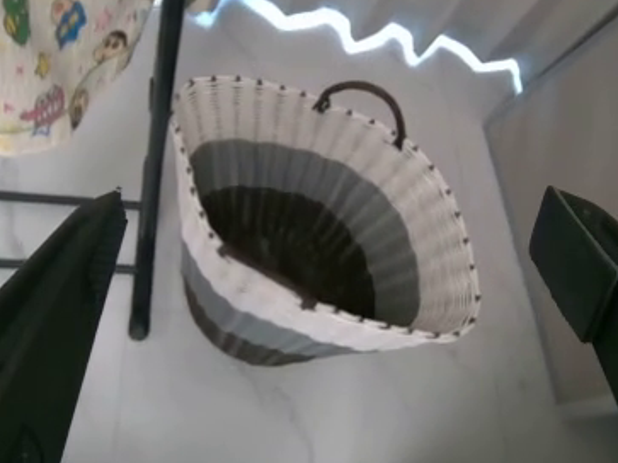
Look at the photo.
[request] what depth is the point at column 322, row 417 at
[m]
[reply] 1.106
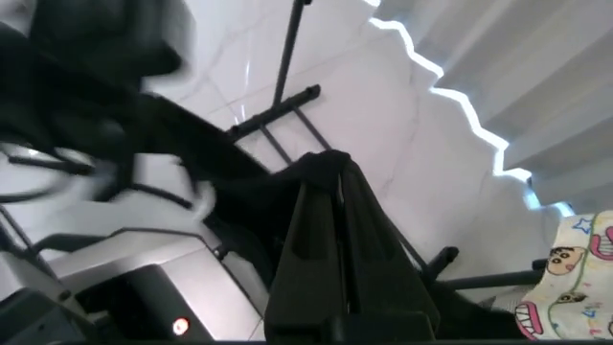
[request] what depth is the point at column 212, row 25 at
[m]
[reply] 1.142
